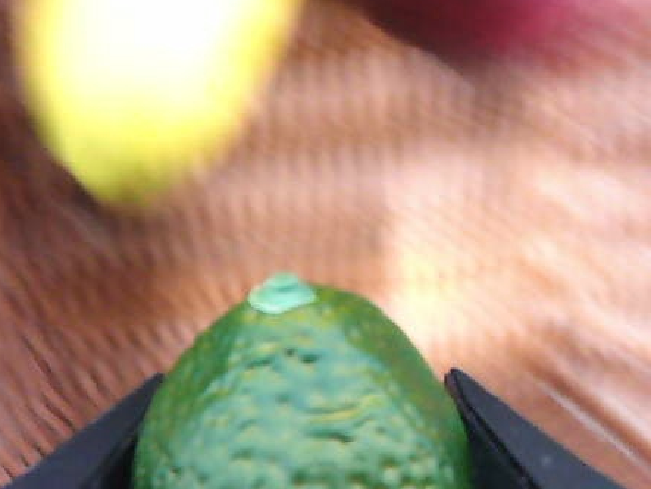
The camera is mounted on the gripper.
[INFO] distance camera to pixel <579, 59>: 16cm.
[INFO] the avocado at <304, 457> / pixel <46, 483> distance: 3cm.
[INFO] camera-to-avocado at <304, 457> distance: 8cm.
